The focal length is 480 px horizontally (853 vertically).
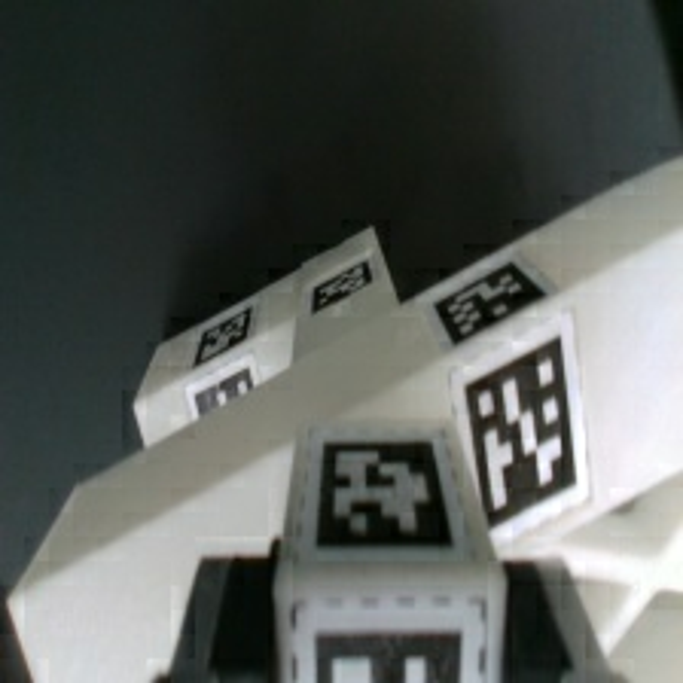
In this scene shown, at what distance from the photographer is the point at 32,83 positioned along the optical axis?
0.180 m

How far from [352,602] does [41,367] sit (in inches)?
7.22

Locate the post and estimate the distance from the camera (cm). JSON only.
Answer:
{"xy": [382, 535], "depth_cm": 6.8}

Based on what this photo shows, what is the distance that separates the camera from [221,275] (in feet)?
0.637

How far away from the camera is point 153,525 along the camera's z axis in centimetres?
10.0

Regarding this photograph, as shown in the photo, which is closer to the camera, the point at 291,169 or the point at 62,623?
the point at 62,623

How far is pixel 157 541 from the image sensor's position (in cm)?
10.0

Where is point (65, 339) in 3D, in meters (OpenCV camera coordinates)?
(-0.114, 0.001, 0.196)

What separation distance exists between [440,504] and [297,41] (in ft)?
0.450

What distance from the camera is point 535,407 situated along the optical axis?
0.101 metres

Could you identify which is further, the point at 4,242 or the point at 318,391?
the point at 4,242

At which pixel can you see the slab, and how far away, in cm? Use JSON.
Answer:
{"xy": [550, 306], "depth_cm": 9.9}

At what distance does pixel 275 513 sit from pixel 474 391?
0.044 m

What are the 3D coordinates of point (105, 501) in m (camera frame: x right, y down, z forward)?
(-0.057, 0.022, 0.114)

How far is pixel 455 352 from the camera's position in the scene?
0.100 meters

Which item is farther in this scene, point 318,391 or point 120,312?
point 120,312

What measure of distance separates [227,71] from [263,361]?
65 mm

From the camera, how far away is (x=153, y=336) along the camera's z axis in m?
0.197

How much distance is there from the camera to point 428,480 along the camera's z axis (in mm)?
77
